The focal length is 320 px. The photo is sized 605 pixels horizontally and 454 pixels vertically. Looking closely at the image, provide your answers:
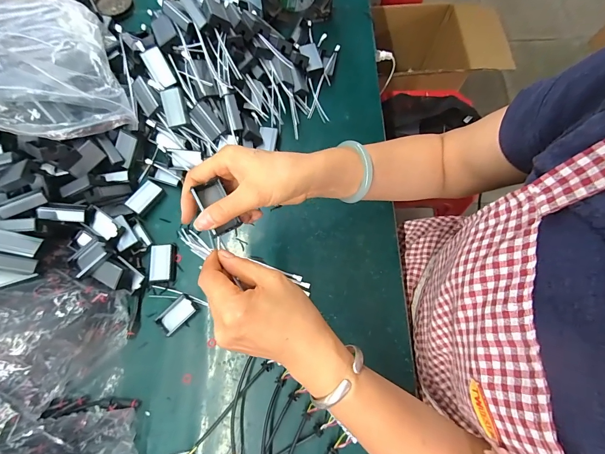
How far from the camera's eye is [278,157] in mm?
298

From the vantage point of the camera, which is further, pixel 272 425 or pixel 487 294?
pixel 272 425

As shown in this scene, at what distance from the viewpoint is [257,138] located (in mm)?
477

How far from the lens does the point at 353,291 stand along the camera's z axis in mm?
436

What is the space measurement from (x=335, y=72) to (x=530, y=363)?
49.6 centimetres

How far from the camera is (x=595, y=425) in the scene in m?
0.182

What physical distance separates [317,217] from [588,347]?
0.329 meters

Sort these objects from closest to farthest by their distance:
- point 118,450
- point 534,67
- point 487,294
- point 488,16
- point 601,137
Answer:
point 601,137
point 487,294
point 118,450
point 488,16
point 534,67

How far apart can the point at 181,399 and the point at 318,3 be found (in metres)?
0.656

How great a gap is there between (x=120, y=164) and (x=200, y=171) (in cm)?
24.1

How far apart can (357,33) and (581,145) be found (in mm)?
471

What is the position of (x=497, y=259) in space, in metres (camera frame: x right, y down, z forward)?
(0.152, 0.025, 0.245)

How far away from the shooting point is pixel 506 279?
0.237 meters

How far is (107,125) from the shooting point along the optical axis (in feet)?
1.384

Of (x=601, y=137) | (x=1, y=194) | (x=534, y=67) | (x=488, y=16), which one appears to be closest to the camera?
(x=601, y=137)

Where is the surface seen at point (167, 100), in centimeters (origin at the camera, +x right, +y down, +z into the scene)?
(-19.1, -17.9, 44.8)

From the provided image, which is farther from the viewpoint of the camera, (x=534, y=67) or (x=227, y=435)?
(x=534, y=67)

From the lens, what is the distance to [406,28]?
113.1 centimetres

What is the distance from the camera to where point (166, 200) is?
48.4cm

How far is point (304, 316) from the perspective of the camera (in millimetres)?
256

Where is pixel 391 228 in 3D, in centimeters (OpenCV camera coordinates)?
(12.8, 0.3, 45.8)

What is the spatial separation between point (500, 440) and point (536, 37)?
1856 millimetres

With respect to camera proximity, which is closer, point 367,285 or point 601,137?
point 601,137
